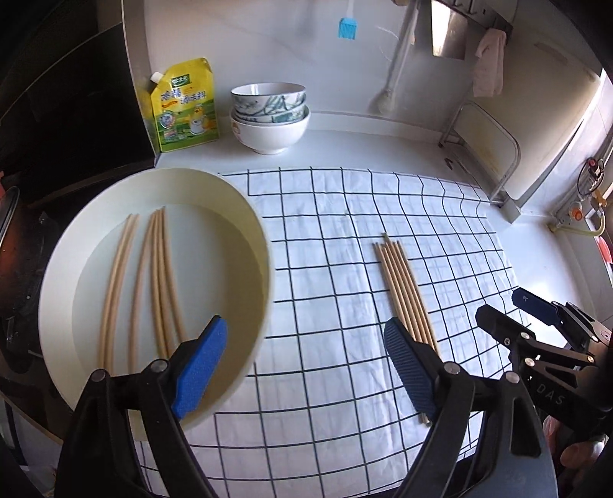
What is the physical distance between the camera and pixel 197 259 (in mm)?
237

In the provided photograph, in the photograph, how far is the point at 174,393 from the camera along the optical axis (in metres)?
0.06

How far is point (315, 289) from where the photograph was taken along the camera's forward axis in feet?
0.85

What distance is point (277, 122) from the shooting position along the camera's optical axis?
0.30 meters

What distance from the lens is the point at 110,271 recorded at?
0.21m

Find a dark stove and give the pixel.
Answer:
(23, 268)

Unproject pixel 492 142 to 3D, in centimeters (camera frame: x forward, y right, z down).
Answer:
(33.0, 39.0, -24.0)

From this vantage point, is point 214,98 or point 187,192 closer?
point 187,192

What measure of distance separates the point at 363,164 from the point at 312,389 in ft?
1.22

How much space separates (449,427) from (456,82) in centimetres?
61.7

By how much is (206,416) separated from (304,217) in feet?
0.84

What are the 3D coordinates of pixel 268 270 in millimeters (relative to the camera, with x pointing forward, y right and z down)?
(180, -29, 11)

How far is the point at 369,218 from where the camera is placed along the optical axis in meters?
0.32

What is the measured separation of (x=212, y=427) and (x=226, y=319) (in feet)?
0.38

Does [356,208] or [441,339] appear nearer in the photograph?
[441,339]

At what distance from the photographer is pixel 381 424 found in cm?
18.8

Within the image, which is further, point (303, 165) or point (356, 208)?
point (303, 165)

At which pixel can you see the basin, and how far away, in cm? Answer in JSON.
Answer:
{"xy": [252, 214], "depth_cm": 21.1}

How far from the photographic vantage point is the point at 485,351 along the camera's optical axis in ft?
0.77
